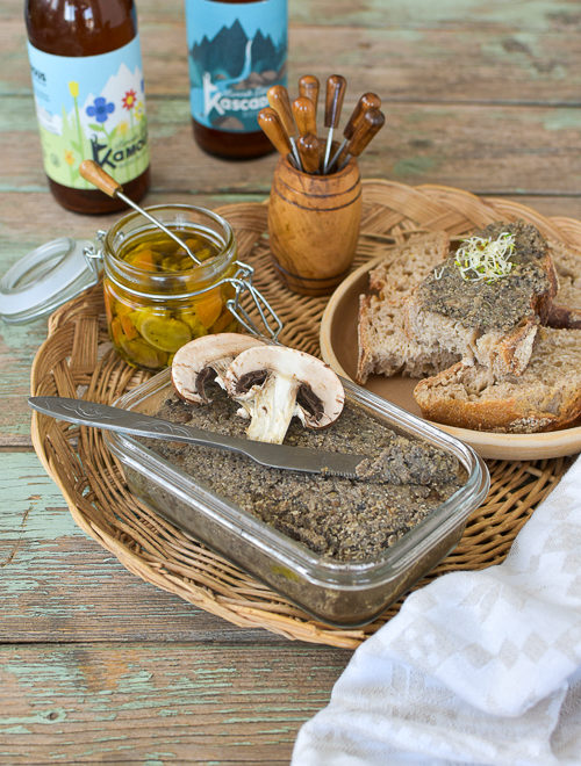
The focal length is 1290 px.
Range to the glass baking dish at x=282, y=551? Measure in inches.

Approximately 24.6in

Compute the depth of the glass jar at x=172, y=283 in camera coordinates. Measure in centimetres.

Approximately 74.3cm

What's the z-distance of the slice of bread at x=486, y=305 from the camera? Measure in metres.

Approximately 0.752m

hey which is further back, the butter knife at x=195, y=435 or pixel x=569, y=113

Pixel x=569, y=113

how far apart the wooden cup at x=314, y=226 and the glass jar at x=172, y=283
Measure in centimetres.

Approximately 11.6cm

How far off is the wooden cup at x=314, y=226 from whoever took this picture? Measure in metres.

Approximately 0.813m

